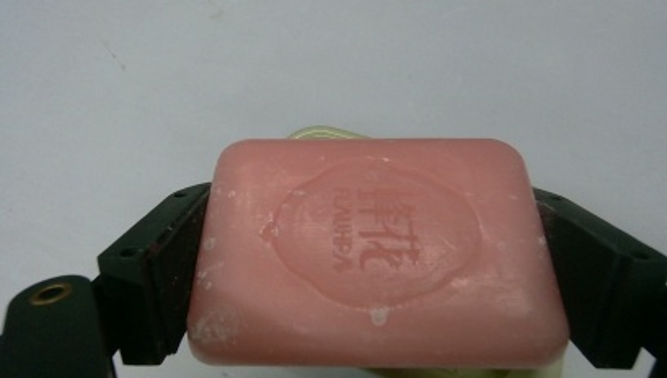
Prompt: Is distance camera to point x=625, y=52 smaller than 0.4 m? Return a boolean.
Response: true

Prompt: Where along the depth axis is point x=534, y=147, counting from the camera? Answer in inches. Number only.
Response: 7

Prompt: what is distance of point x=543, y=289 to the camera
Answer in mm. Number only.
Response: 71

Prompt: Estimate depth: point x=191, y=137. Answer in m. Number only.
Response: 0.20

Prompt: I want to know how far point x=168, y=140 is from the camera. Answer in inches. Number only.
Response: 8

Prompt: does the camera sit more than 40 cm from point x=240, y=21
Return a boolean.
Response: false

